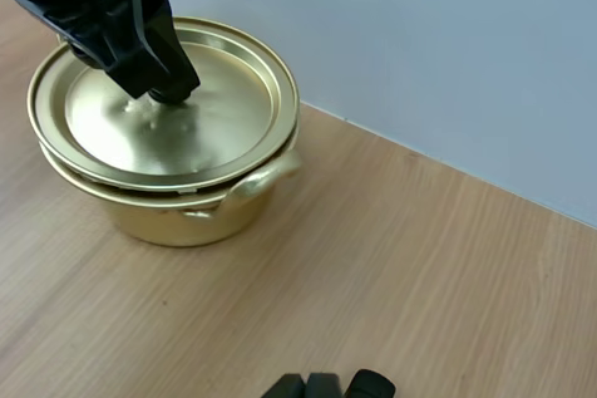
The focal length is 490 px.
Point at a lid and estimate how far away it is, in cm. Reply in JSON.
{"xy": [119, 141], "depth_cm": 30.0}
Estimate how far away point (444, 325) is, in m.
0.34
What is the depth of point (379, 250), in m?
0.37
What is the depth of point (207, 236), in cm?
33.9
